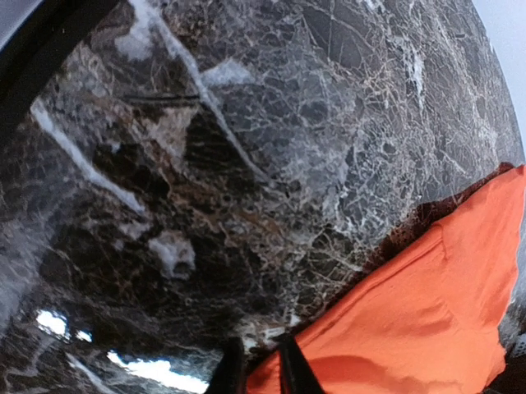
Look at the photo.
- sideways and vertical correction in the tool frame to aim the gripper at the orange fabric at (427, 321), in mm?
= 103 right, then 39 down
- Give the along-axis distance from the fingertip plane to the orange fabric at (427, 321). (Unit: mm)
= 35
